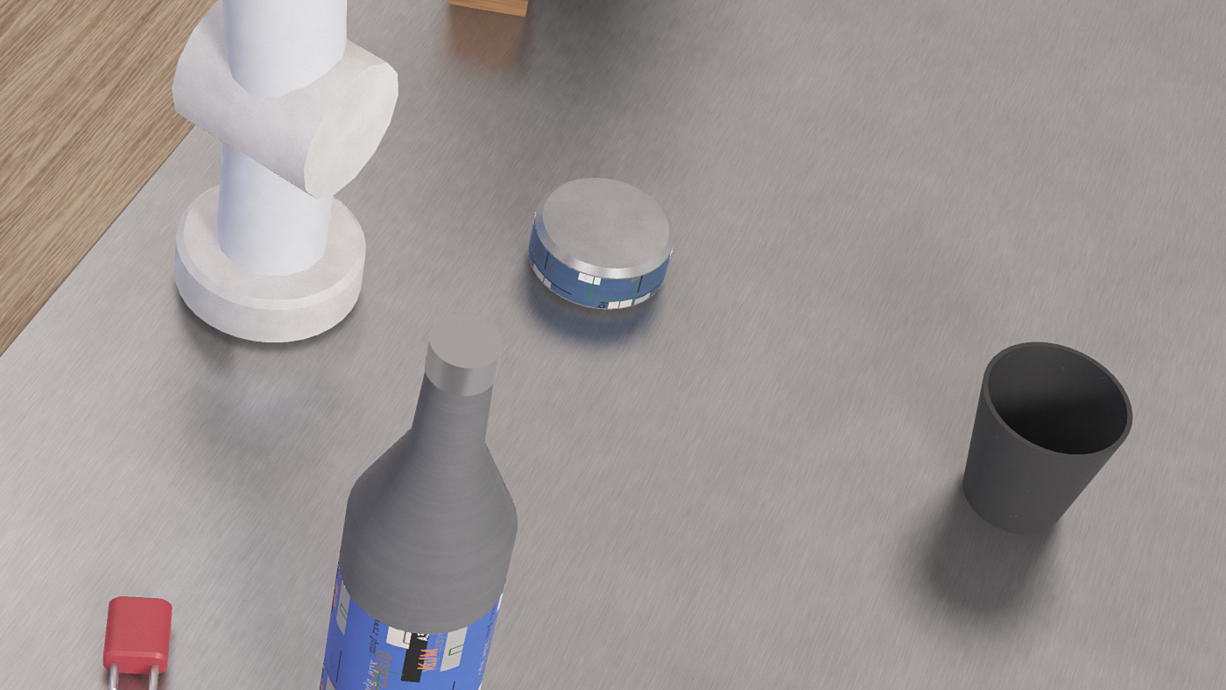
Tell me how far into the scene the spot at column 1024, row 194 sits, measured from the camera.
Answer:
5.0 feet
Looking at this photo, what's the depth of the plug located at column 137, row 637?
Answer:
3.8 feet
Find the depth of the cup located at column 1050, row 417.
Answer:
4.4 feet
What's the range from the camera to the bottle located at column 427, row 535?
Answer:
3.3 feet
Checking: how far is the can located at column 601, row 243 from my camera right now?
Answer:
4.5 feet
